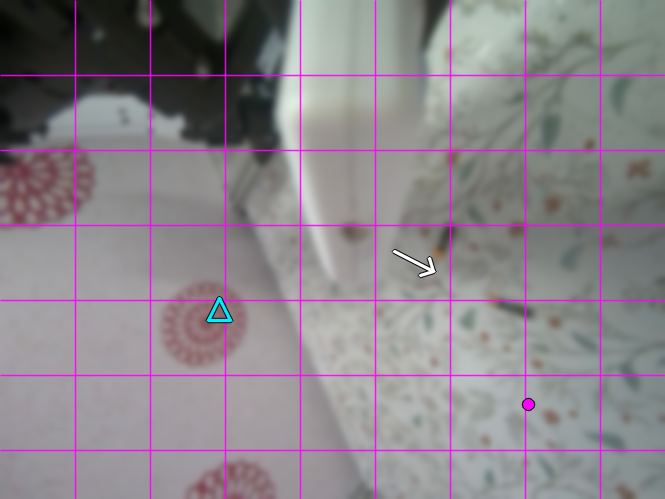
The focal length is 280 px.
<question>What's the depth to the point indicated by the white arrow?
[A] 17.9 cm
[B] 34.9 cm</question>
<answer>[B] 34.9 cm</answer>
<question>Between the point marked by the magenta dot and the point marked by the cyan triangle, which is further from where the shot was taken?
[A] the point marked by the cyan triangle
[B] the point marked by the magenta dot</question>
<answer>[A] the point marked by the cyan triangle</answer>
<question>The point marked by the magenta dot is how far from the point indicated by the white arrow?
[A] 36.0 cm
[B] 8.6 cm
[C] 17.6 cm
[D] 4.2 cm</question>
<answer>[C] 17.6 cm</answer>
